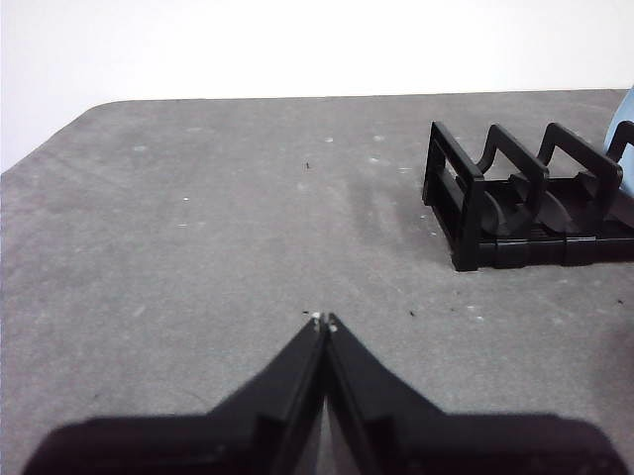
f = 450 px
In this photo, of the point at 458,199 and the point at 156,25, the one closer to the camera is the point at 458,199.
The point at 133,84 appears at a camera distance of 28.5 inches.
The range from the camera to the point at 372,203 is 17.1 inches.
